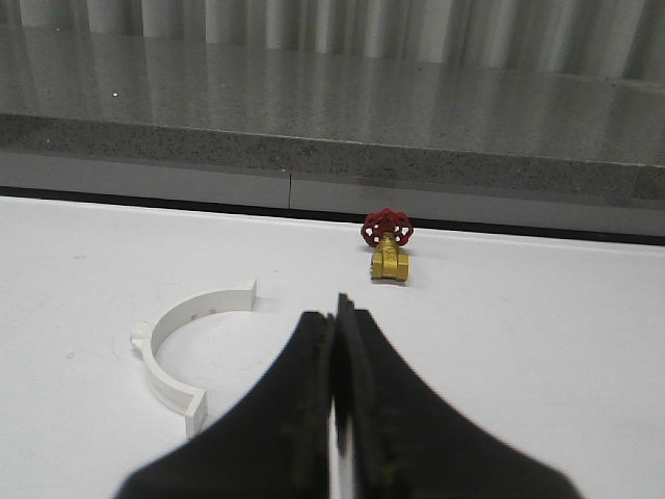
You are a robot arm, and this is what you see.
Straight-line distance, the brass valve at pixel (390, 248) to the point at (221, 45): 73 centimetres.
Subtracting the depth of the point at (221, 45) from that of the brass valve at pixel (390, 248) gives -55 centimetres.
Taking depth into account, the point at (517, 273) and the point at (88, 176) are 48 centimetres apart.
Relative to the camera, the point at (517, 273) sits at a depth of 51 centimetres.
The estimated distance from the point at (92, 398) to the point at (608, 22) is 110 centimetres.
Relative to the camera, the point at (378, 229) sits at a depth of 52 centimetres.
